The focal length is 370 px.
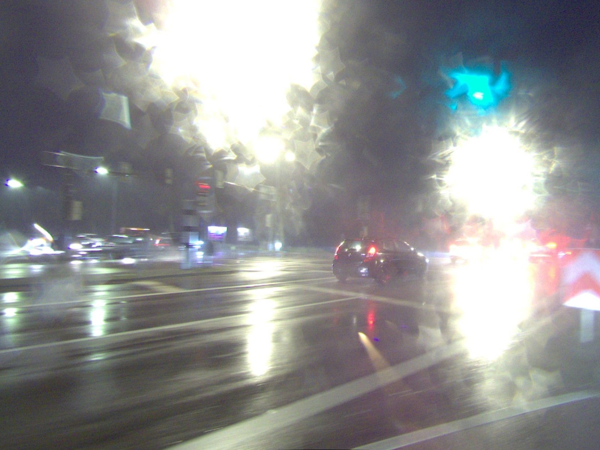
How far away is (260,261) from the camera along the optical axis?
18839 millimetres

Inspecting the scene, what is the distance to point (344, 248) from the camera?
35.1ft

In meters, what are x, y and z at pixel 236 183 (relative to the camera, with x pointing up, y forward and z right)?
(3.43, 32.12, -5.38)

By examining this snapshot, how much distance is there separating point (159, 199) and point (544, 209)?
59.7 meters

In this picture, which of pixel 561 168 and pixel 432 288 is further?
pixel 432 288

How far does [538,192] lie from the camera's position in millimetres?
4967

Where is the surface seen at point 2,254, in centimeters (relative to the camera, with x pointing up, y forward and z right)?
(-165, 2292, -1733)

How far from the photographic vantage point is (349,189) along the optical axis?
1080 centimetres

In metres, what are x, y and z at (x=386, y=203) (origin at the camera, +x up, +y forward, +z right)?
(0.59, 10.56, 2.52)

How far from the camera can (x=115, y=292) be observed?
8831mm

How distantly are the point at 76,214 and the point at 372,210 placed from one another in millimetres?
20534

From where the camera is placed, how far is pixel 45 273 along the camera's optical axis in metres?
11.8

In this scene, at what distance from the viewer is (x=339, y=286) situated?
10203 mm

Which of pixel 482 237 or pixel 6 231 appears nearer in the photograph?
pixel 6 231

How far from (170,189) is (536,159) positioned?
2285 inches

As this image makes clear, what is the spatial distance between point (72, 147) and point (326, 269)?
20.2 metres

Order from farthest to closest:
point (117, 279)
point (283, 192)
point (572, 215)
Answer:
1. point (283, 192)
2. point (572, 215)
3. point (117, 279)

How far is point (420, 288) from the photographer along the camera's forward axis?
9.83m

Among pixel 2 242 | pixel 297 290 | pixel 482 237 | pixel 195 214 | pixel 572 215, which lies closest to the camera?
pixel 297 290

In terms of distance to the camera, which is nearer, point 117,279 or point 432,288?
point 432,288

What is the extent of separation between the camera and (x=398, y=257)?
38.5 ft

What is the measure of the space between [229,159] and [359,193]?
33.0m

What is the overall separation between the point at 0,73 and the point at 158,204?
57.8 metres
